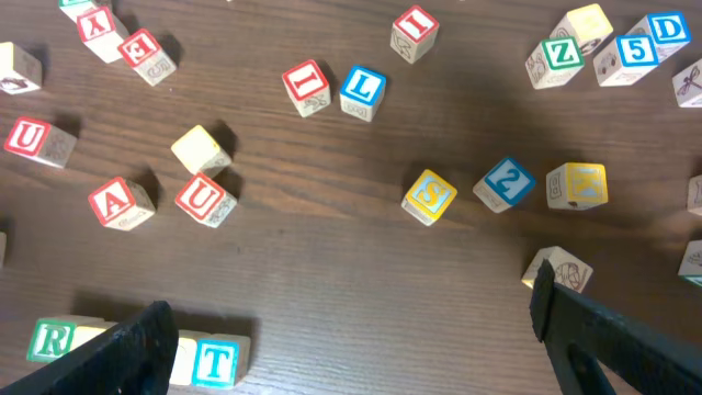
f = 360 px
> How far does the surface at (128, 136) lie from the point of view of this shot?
roughly 32.2 centimetres
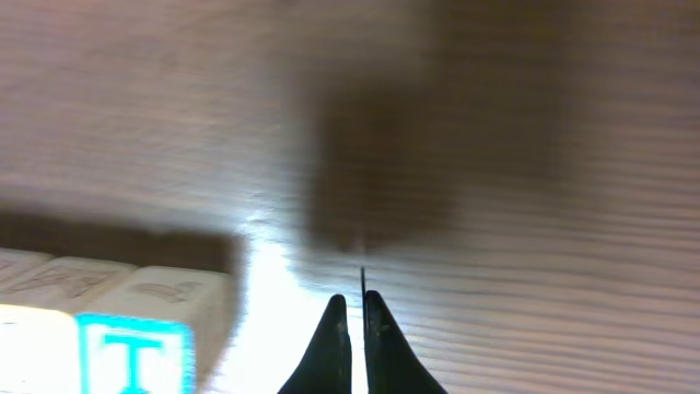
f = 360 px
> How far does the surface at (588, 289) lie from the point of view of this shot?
roughly 11.4 centimetres
